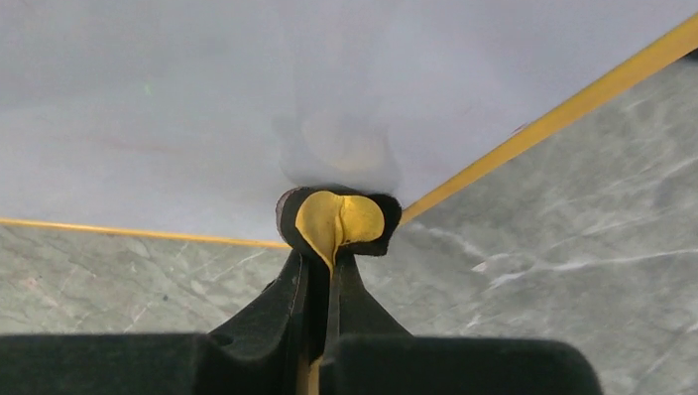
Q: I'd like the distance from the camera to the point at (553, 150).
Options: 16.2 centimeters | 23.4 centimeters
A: 23.4 centimeters
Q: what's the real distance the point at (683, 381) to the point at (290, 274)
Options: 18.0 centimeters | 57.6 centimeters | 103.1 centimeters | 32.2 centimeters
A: 32.2 centimeters
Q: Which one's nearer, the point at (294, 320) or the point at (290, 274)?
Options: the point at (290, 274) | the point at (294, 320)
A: the point at (294, 320)
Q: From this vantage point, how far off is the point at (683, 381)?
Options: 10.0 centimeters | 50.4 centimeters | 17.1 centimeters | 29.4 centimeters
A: 29.4 centimeters
